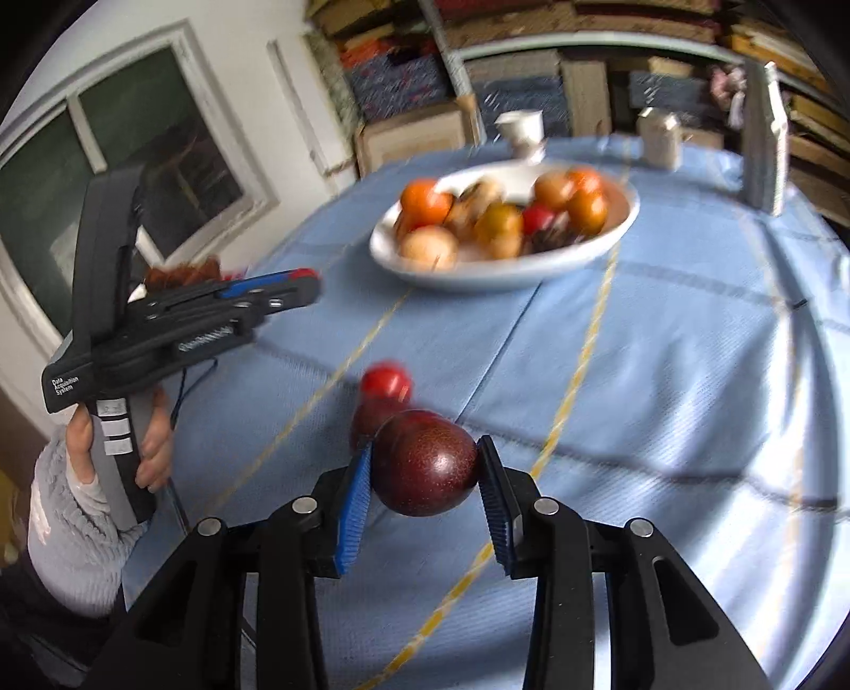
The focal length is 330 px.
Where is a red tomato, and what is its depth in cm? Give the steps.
Location: (385, 379)
Endpoints: (363, 376), (412, 383)
Apparent size = √((412 − 363)² + (383 − 376)²) = 49 px
Actual size ≈ 3.0 cm
Distance from the camera = focal length × actual size ÷ apparent size = 330 × 3.0 ÷ 49 = 20.2 cm
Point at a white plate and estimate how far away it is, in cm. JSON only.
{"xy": [473, 274], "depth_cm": 20.7}
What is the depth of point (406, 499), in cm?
9.9
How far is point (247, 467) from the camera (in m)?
0.203
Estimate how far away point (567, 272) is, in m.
0.217
